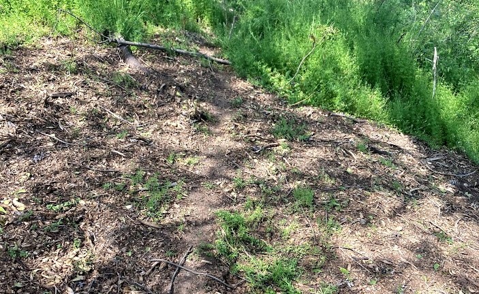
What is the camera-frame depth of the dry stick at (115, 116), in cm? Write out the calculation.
Edges: (99, 106), (131, 124)
Actual size across the view: about 37.7 cm
Apparent size = sqrt((131 - 99)^2 + (124 - 106)^2) = 37 px
Focal length: about 410 px
Distance = focal length * actual size / apparent size = 410 * 37.7 / 37 = 417.8 cm
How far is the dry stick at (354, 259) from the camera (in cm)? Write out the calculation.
Edges: (339, 247), (369, 272)
Actual size across the view: about 29.1 cm
Apparent size = sqrt((369 - 339)^2 + (272 - 247)^2) = 39 px
Distance = focal length * actual size / apparent size = 410 * 29.1 / 39 = 305.9 cm
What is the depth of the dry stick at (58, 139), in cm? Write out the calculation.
Edges: (36, 130), (72, 145)
Actual size across the view: about 34.9 cm
Apparent size = sqrt((72 - 36)^2 + (145 - 130)^2) = 39 px
Distance = focal length * actual size / apparent size = 410 * 34.9 / 39 = 366.9 cm
